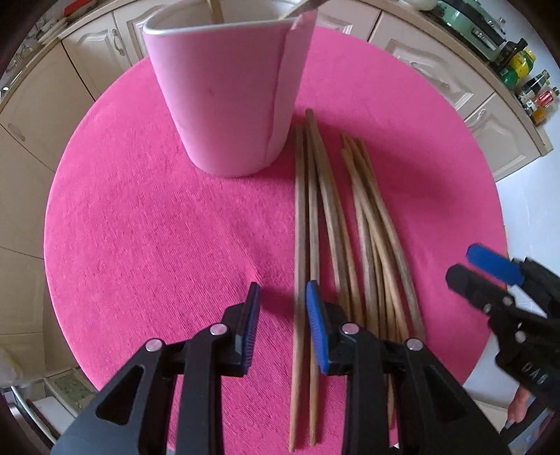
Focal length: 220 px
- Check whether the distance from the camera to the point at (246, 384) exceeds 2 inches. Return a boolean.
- True
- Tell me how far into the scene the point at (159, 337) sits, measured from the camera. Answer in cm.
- About 10.8 centimetres.
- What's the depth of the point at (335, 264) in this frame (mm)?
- I'd say 132 millimetres.
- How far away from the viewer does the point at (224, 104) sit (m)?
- Looks like 0.079 metres.
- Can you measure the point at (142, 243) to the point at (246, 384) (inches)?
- The distance is about 4.4 inches.
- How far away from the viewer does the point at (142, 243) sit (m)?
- Depth: 0.121 metres.
